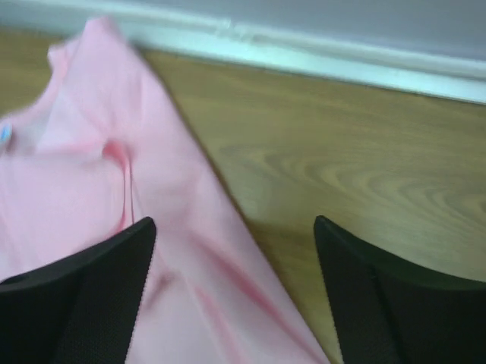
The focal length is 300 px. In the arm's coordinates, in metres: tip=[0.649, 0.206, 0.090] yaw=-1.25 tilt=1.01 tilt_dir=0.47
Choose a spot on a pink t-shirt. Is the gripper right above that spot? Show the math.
Pink t-shirt: pixel (102, 155)
Spot straight below the gripper: (256, 221)
Error right in the picture ≈ -0.117 m
Error up in the picture ≈ 0.051 m
Picture right, in the arm's axes = (cos(yaw), sin(yaw)) = (cos(-1.25), sin(-1.25)) = (0.315, -0.949)
Picture up, in the arm's axes = (-sin(yaw), cos(yaw)) = (0.949, 0.315)
Move = error right * picture right + error up * picture up = -0.117 * (0.315, -0.949) + 0.051 * (0.949, 0.315) = (0.012, 0.127) m
Target = tip + move = (0.649, 0.206) + (0.012, 0.127) = (0.661, 0.333) m
Distance to move = sqrt(0.012^2 + 0.127^2) = 0.128 m
Lined up (within 0.02 m)? 0.128 >= 0.02, so no
